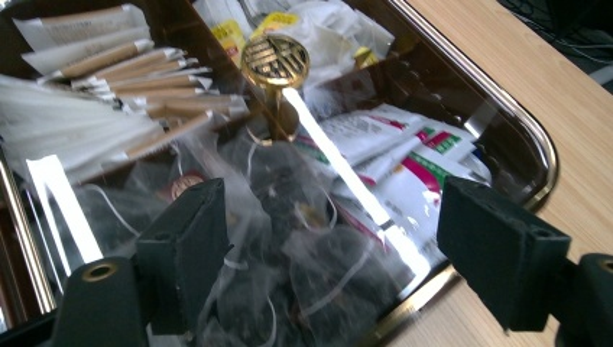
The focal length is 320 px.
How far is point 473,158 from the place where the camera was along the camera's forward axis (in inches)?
7.72

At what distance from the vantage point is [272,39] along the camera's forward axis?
0.151 m

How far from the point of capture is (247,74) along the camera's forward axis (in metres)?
0.142

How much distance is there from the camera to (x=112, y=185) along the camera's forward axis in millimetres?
141

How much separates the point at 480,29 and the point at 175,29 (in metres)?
0.309

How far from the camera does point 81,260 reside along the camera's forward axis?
0.125 metres

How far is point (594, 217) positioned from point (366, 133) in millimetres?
201

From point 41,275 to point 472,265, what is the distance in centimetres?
15.0

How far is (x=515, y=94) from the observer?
11.65 inches

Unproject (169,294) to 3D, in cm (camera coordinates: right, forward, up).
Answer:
(-2.8, 6.5, -2.5)

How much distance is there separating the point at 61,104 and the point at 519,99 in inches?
13.91

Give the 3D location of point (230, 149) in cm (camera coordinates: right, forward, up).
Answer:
(-3.8, 15.9, 1.2)

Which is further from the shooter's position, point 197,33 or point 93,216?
point 197,33

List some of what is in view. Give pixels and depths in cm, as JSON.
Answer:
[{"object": "gold knob", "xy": [276, 61], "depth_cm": 14.6}]

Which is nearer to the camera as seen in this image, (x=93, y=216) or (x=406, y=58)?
(x=93, y=216)

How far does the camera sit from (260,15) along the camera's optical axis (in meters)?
0.227

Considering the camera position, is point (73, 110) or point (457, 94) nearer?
point (73, 110)

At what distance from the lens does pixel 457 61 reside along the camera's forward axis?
20.4cm
